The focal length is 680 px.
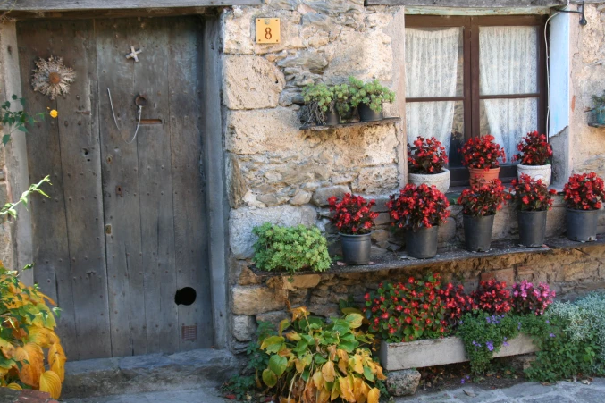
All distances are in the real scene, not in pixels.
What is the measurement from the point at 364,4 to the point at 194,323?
239cm

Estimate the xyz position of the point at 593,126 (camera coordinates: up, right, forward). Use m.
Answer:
(0.54, 2.08, 4.85)

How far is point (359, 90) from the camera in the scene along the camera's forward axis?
164 inches

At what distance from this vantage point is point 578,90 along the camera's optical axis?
190 inches

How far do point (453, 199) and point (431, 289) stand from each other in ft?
2.25

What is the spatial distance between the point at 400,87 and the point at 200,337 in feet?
7.09

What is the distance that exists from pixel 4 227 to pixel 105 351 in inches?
42.7

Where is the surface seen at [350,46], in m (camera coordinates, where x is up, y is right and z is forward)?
(0.99, 0.31, 4.35)

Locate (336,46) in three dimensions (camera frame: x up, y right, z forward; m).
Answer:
(0.98, 0.22, 4.32)

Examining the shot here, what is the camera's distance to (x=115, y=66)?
432 cm

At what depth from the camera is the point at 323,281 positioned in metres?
4.52

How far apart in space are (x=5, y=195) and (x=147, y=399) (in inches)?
59.1

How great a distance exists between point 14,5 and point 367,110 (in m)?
2.13

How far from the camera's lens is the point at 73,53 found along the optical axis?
4.25m

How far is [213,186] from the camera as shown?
4475 mm

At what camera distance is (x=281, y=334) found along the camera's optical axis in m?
4.20

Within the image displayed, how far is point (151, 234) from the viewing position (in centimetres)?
451

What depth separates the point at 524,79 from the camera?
5.05 m
